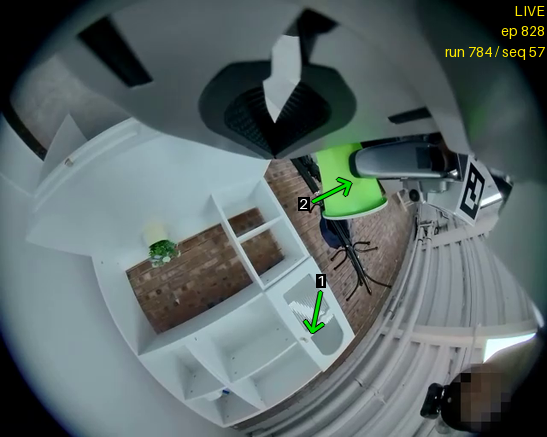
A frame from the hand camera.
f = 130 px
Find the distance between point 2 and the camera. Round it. Estimated at 0.11 m.
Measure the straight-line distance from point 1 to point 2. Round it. Somewhere around 0.73 m.
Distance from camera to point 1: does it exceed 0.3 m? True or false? true
